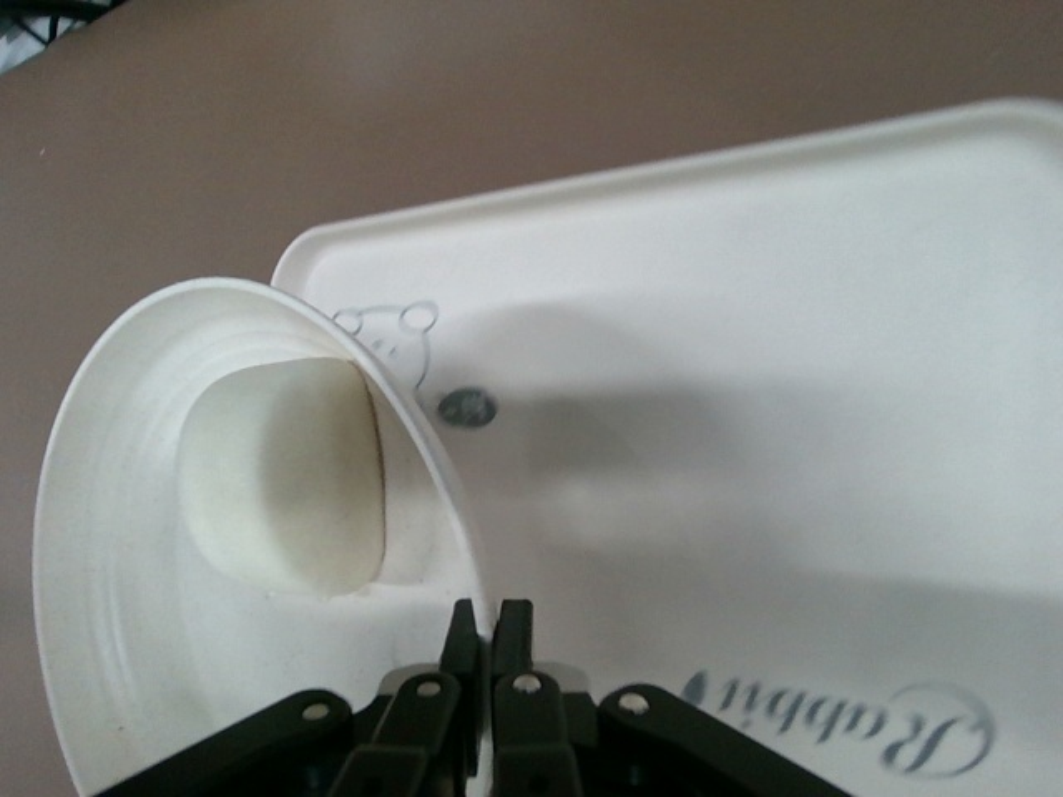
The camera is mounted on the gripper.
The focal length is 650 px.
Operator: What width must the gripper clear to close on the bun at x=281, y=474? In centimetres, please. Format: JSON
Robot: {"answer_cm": 5.6}
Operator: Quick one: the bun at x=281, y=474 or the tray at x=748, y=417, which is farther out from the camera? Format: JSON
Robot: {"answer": "tray"}
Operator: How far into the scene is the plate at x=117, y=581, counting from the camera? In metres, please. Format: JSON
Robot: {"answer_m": 0.223}
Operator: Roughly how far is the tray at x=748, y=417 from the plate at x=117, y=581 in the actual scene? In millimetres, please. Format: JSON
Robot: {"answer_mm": 223}
